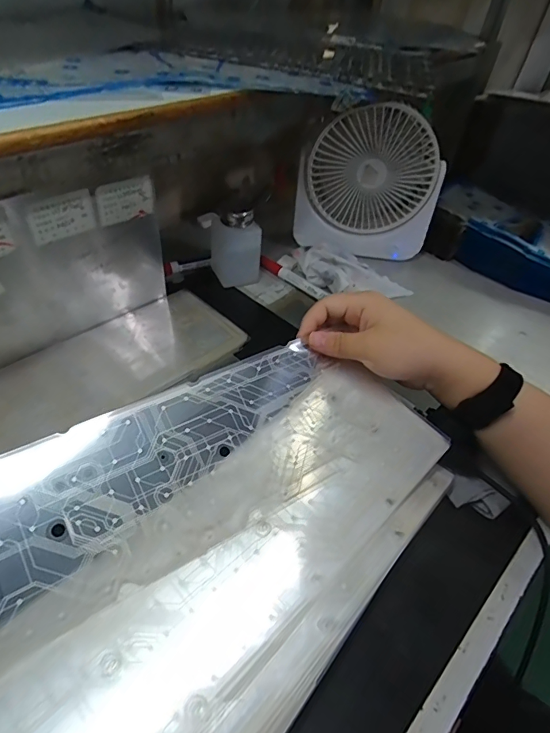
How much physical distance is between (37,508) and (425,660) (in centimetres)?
28.4

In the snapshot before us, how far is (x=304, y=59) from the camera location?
0.409 meters

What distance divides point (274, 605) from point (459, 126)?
76.5 cm

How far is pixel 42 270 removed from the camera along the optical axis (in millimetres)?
423

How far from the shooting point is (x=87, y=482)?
0.308m

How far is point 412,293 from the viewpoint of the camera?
61.5 centimetres

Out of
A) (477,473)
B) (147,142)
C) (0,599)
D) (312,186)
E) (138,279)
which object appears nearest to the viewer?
(0,599)

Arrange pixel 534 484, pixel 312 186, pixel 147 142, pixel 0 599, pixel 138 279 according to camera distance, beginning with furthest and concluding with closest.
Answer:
pixel 312 186
pixel 138 279
pixel 534 484
pixel 147 142
pixel 0 599

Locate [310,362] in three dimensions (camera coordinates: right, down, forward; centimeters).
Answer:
(3.3, -0.4, 39.9)

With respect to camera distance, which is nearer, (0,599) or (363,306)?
(0,599)

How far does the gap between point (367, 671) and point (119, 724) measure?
0.157 metres

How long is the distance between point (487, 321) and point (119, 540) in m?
0.519

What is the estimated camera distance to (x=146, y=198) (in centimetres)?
45.3

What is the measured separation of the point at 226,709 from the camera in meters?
0.253

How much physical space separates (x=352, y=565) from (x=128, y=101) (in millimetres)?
368

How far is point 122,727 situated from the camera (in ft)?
0.799

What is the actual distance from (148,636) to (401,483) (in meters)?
0.215

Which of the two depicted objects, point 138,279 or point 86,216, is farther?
point 138,279

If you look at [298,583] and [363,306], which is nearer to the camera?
[298,583]

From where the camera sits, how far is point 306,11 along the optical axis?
0.684m

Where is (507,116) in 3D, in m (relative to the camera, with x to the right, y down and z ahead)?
(0.359, -0.387, 0.675)

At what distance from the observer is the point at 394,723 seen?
0.275 metres

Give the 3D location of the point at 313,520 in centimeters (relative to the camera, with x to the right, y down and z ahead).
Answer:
(3.0, 11.9, 33.7)
